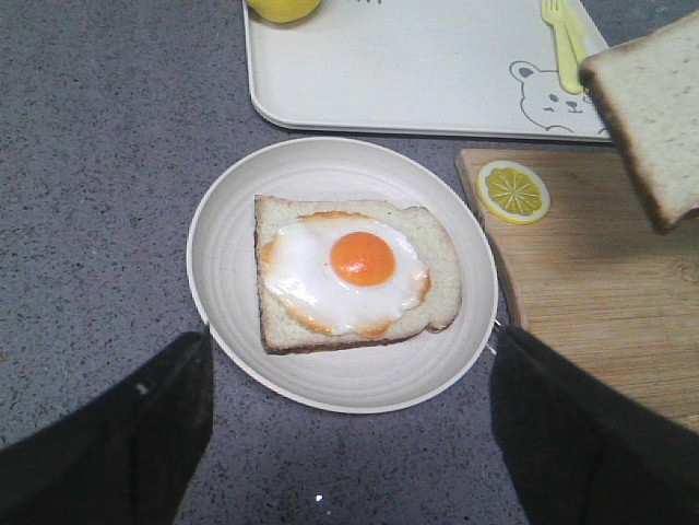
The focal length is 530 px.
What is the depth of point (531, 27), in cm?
57.3
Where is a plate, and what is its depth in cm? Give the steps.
Location: (367, 380)
Edge pixels: (199, 203), (483, 346)
Size in the image = sqrt((483 - 199)^2 + (346 - 203)^2) = 318 px
Real size: about 19.6 cm
Depth = focal length * real size / size in the image = 530 * 19.6 / 318 = 32.7 cm
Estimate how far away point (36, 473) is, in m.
0.064
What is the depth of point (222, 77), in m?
0.438
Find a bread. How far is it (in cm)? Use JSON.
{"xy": [285, 336], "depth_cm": 30.8}
